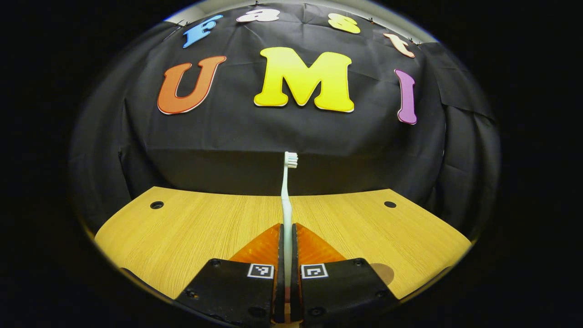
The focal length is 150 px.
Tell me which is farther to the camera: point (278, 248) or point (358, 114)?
point (358, 114)

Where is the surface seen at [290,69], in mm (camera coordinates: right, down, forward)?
(1, -359, 371)

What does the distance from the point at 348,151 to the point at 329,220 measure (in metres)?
0.258

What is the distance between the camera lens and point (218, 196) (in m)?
0.433

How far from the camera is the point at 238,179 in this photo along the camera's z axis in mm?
445

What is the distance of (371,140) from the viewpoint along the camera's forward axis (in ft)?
1.495

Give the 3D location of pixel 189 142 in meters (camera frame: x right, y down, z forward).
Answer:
(-0.331, -0.093, 0.386)

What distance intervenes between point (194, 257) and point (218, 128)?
395 mm

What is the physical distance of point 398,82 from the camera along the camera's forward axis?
403mm

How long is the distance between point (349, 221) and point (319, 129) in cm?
31.6

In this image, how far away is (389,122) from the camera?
0.446 meters

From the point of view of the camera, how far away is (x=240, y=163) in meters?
0.429

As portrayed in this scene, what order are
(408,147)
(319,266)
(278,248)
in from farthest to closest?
(408,147)
(278,248)
(319,266)

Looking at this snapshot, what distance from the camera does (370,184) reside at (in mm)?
512

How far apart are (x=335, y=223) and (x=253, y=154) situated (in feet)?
1.051

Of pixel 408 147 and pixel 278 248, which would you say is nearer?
pixel 278 248

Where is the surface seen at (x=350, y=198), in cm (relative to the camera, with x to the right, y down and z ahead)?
(20.8, 12.4, 46.7)

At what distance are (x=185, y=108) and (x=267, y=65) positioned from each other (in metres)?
0.319

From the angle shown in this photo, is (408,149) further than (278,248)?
Yes

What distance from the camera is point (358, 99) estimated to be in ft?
1.359

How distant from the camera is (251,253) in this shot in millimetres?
87

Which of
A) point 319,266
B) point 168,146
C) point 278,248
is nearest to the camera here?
point 319,266

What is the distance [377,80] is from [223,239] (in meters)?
0.758
